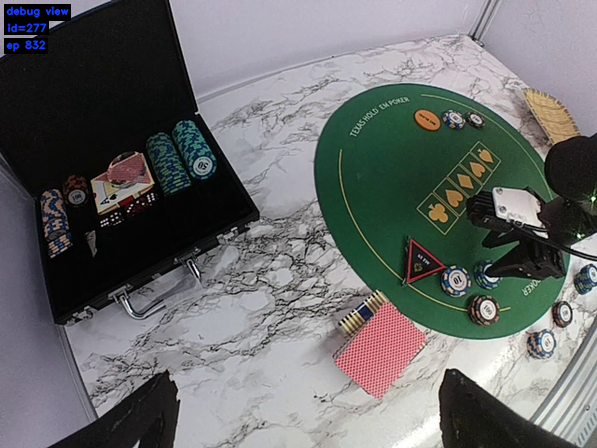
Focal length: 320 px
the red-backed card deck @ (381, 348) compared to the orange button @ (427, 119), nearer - The red-backed card deck.
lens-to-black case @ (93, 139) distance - 0.367 meters.
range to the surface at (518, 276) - 0.322 meters.
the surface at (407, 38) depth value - 0.652 meters.
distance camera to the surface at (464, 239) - 0.412 meters.
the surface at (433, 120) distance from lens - 0.513 meters.
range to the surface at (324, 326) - 0.352 meters.
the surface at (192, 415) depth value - 0.295 meters.
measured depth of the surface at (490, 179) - 0.467 meters.
